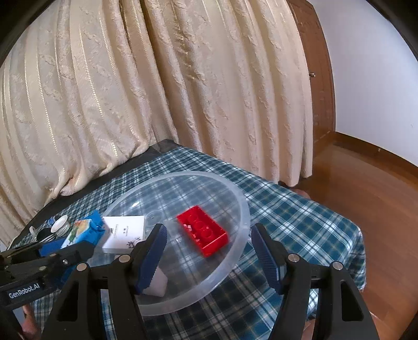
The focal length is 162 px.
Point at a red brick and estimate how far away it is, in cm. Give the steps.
Position in the image: (202, 232)
Edges: (191, 238), (214, 220)
Span in the image = sqrt((214 - 191)^2 + (238 - 220)^2) = 29 px
Actual span: about 3.2 cm
Distance from the camera = focal length * actual span / span in the image = 162 * 3.2 / 29 = 17.9 cm
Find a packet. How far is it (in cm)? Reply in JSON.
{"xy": [84, 230], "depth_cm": 12.1}
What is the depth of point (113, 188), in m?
0.370
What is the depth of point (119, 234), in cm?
17.9
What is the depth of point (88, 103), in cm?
39.2
